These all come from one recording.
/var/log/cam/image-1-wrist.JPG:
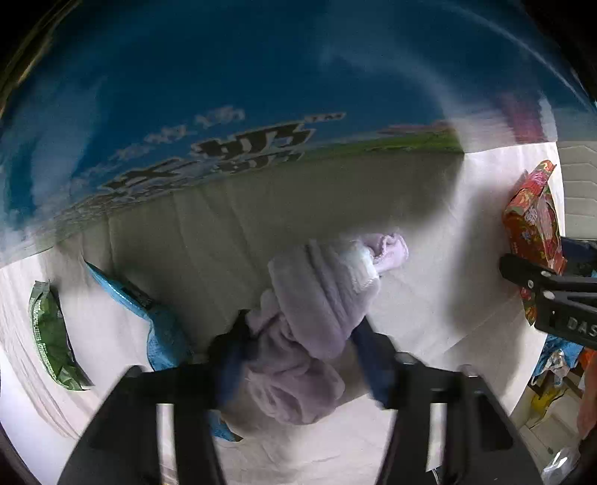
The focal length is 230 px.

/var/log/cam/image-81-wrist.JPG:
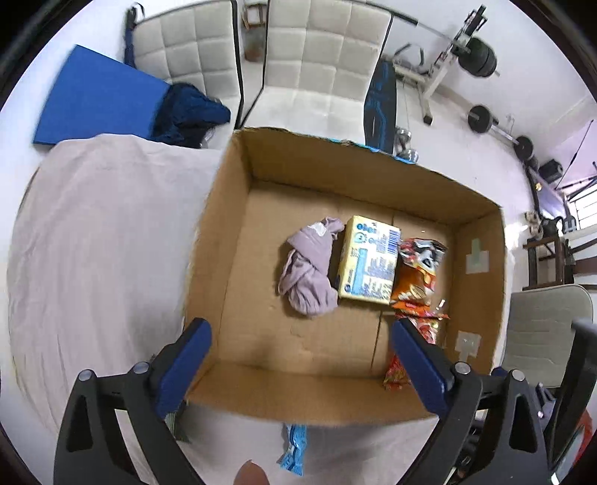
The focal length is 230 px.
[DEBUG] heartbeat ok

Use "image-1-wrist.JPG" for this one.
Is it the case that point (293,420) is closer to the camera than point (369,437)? yep
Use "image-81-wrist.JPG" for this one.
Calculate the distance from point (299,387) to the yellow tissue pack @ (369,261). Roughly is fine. 160 millimetres
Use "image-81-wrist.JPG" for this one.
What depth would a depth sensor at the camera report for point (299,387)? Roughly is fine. 216 millimetres
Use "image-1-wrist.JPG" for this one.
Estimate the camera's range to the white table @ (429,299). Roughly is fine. 117 millimetres
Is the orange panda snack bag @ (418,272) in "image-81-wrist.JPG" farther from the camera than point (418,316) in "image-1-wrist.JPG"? yep
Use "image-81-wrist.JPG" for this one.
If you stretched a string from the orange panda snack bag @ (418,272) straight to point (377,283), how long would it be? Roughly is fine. 56 millimetres
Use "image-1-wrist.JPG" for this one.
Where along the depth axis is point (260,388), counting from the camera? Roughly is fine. 97 millimetres
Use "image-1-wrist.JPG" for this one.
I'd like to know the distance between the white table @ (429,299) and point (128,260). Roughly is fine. 183 millimetres
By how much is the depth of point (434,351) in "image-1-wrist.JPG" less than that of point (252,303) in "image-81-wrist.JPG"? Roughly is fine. 142 millimetres
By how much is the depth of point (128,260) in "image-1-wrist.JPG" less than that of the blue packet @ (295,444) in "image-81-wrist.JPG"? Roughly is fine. 108 millimetres
